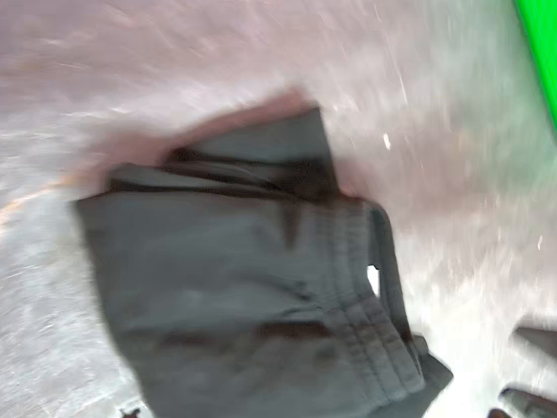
nearest pick (the spot at column 116, row 196, the spot at column 224, row 159)	The spot at column 116, row 196
measured depth of the spot at column 13, row 308	28.5 cm
the spot at column 117, row 258 distance from lens	24.9 cm
point-to-point distance the spot at column 463, row 278–the spot at column 298, row 115	24.8 cm
